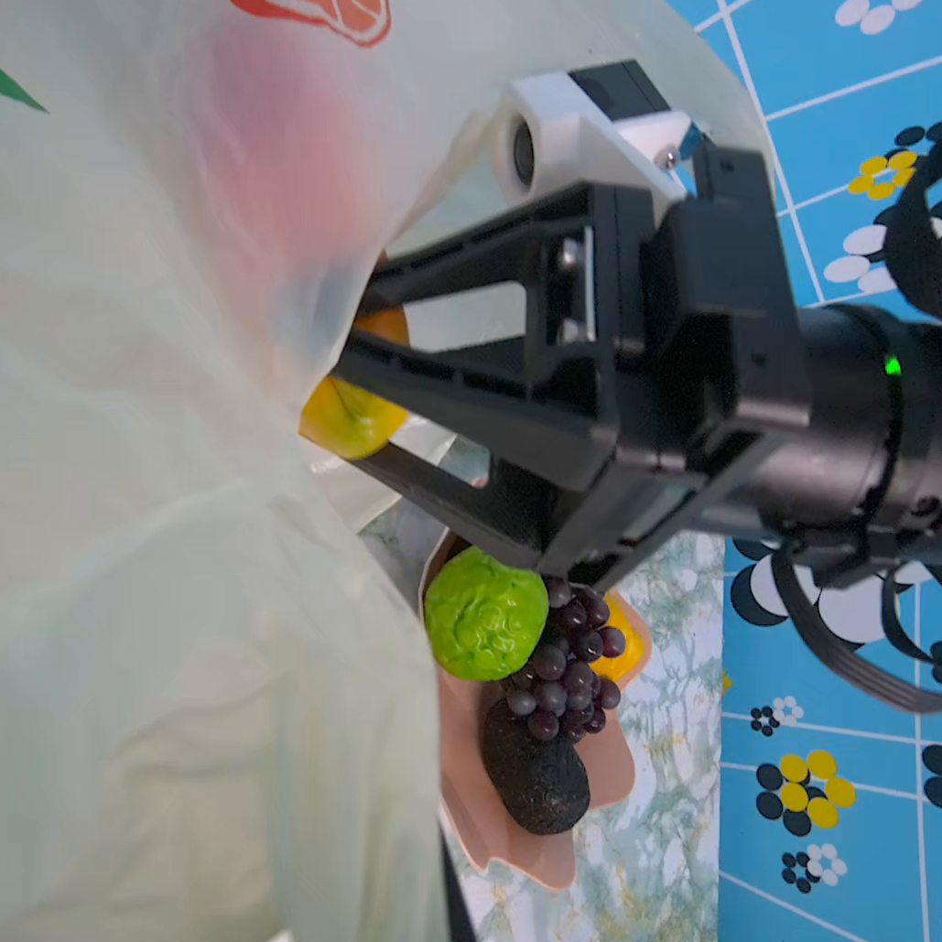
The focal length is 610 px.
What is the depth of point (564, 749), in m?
0.380
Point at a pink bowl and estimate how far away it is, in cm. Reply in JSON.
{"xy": [490, 836], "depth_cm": 36.2}
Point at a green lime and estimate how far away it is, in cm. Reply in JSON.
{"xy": [483, 599], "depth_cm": 30.5}
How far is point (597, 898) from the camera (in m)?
0.515
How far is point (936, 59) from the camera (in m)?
0.473
